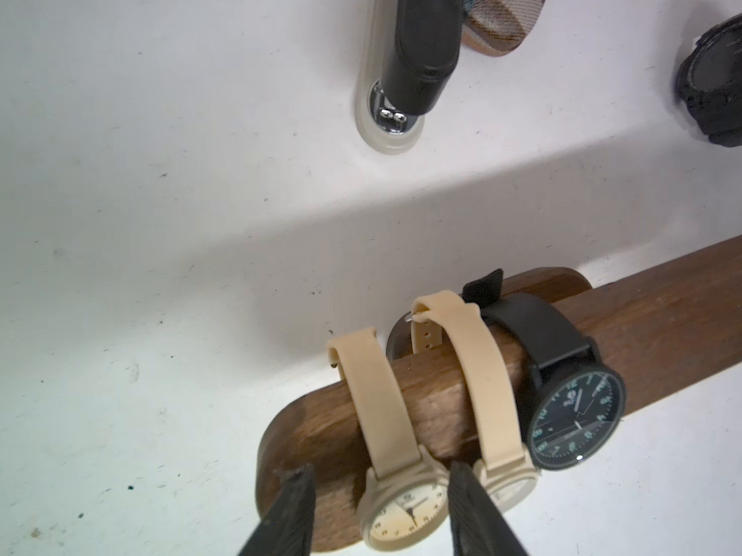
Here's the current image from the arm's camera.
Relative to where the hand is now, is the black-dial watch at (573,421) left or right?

Right.

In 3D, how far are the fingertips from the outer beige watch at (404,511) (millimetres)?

16 mm.

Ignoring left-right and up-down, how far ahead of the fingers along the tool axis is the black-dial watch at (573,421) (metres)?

0.02 m.

